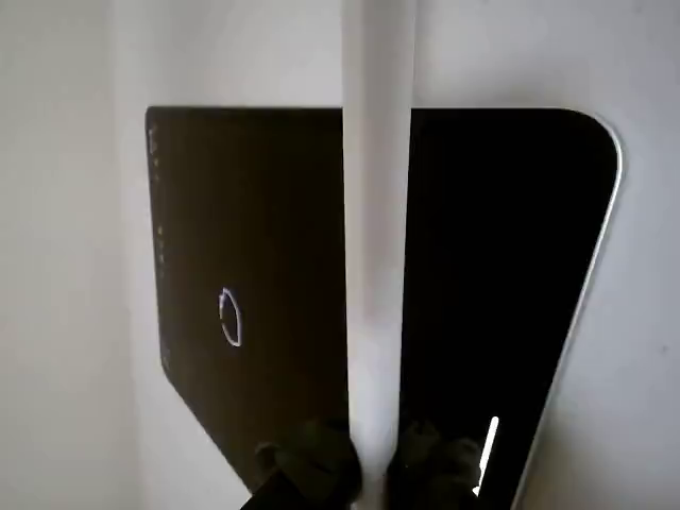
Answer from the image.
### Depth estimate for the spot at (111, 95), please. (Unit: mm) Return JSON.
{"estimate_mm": 368}

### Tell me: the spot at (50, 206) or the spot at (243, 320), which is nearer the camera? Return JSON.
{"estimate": "spot at (243, 320)"}

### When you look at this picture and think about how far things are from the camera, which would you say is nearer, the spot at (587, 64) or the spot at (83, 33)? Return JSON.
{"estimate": "spot at (587, 64)"}

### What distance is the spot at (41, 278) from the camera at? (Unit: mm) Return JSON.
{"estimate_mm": 402}

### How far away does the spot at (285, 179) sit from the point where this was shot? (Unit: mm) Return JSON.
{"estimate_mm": 146}

